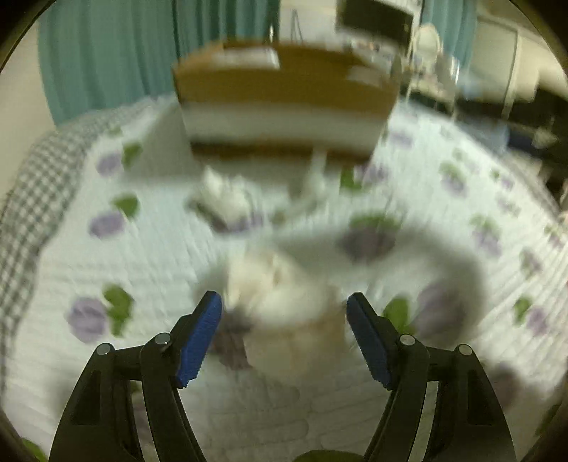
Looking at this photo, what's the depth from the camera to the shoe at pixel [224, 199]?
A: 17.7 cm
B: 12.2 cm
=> A
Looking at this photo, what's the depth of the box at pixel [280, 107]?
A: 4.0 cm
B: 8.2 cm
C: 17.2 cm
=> C
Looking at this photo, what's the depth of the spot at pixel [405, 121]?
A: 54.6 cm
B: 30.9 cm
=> B
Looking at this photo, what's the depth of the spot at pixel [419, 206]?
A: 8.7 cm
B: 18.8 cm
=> B
